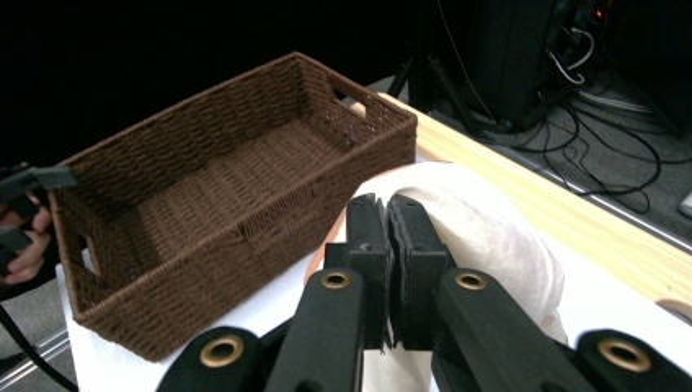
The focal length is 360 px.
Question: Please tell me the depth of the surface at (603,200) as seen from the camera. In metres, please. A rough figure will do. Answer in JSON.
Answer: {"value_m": 1.2}

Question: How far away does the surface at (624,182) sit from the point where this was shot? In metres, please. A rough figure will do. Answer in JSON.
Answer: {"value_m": 1.3}

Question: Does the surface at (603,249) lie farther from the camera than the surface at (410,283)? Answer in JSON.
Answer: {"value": true}

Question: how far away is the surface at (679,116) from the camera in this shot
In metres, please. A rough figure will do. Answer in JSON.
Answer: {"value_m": 1.3}

